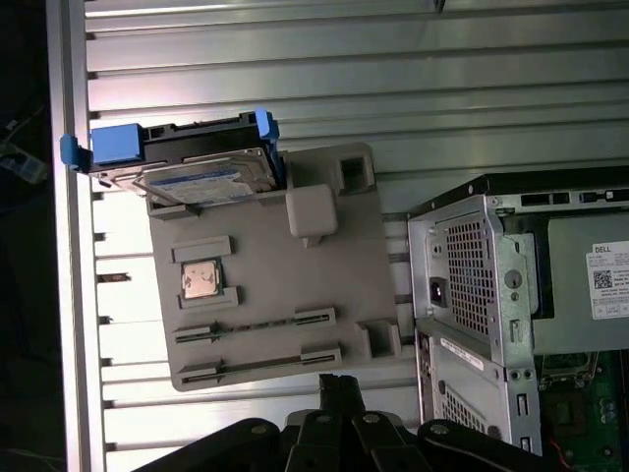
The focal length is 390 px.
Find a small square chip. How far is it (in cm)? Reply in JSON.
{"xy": [202, 277], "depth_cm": 35.5}
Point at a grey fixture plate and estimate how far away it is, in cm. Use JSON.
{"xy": [266, 315], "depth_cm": 36.3}
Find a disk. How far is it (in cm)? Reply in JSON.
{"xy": [193, 173], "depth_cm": 24.4}
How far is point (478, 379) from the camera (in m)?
0.232
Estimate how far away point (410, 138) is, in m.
0.381
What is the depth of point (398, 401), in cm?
37.0
